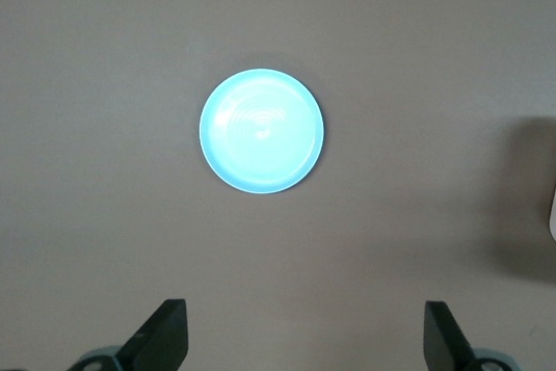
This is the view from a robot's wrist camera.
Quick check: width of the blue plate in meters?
Roughly 0.185 metres
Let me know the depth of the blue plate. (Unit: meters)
Roughly 0.609 metres
